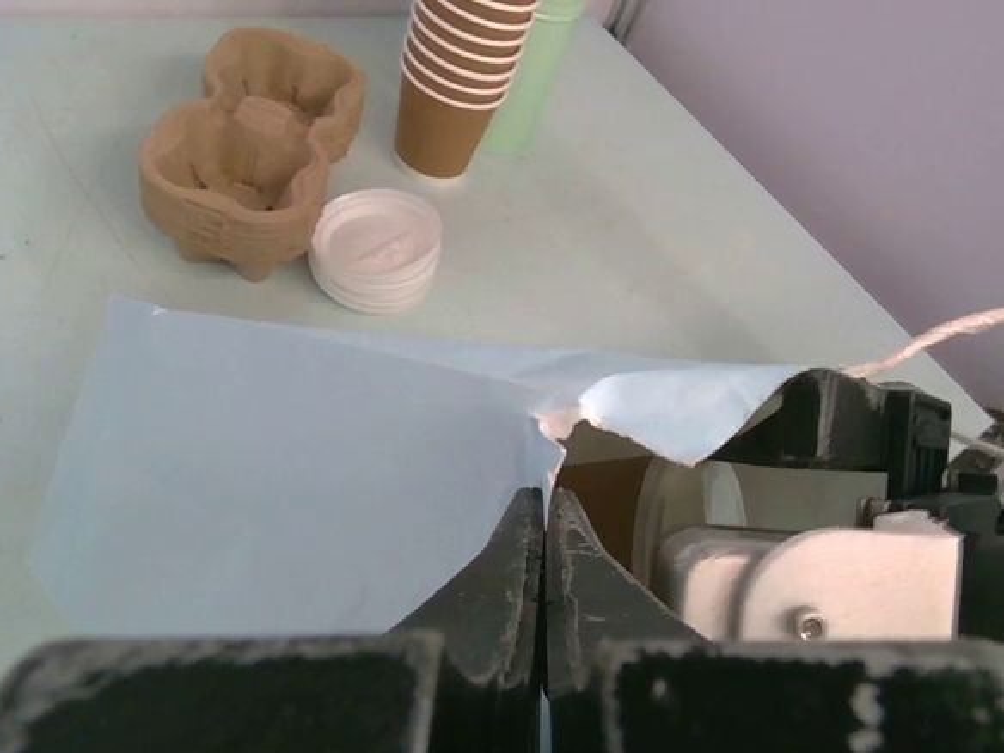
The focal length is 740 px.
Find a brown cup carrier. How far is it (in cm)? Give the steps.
Pixel: (243, 150)
Edges: (168, 114), (325, 182)
Size in the image = √((325 - 168)² + (182 - 114)²) = 171 px
Real size ≈ 10.6 cm
Distance = focal length × real size / size in the image = 740 × 10.6 / 171 = 45.9 cm
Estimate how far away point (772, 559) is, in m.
0.11
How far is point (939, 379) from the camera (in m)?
0.77
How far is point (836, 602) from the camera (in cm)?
11.2
